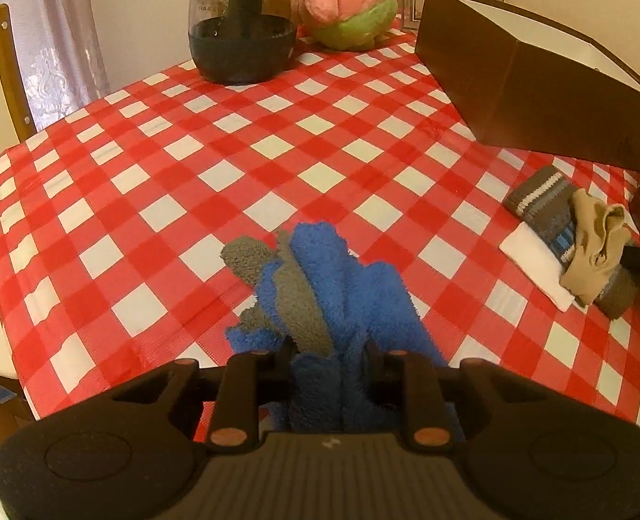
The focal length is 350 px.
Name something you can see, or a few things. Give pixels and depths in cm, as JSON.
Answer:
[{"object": "open brown box", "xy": [549, 89], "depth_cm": 24.6}, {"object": "beige sock", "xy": [596, 242], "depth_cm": 20.1}, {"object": "striped knit sock", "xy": [543, 204], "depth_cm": 24.3}, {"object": "white folded cloth", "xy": [531, 256], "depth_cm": 23.2}, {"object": "red-checked tablecloth", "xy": [154, 144], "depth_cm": 27.4}]

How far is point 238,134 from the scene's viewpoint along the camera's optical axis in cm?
28.9

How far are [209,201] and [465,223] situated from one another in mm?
191

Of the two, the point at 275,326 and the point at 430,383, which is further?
the point at 275,326

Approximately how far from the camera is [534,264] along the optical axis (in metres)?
0.228

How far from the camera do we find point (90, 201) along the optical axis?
0.229m

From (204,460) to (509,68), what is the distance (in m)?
0.333

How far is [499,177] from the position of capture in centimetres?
28.6

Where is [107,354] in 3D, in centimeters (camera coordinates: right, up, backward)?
(-11.9, -5.3, -16.3)

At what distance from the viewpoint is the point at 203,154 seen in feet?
0.883

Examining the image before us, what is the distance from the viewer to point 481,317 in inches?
7.85

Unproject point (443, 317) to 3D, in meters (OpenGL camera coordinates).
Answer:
(0.074, -0.035, -0.198)

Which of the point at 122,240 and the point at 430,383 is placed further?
the point at 122,240

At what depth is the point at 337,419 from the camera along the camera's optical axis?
0.115 metres

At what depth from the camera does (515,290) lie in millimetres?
213

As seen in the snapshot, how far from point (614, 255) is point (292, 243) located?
0.235m

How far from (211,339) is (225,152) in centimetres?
16.3

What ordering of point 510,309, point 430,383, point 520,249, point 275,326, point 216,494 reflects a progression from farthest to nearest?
point 520,249 > point 510,309 > point 275,326 > point 430,383 > point 216,494
